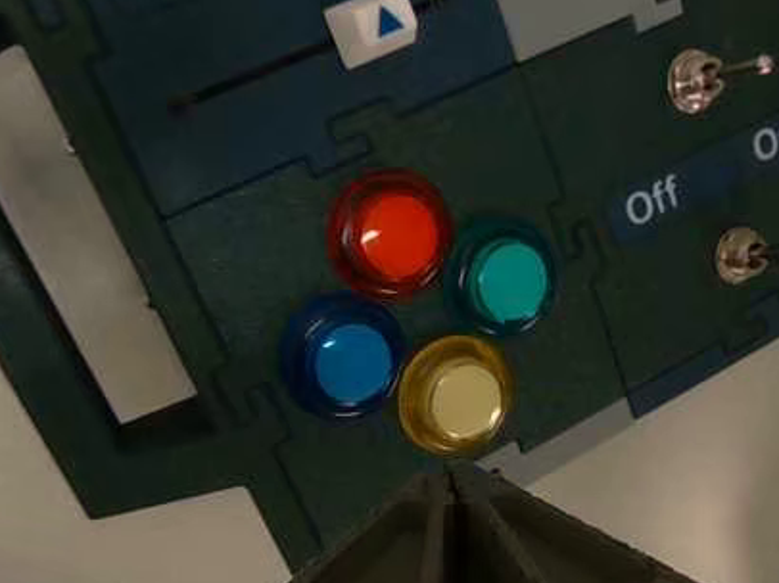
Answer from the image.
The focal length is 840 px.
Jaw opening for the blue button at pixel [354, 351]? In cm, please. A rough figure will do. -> 2 cm.
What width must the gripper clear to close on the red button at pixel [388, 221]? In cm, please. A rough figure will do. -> 3 cm.
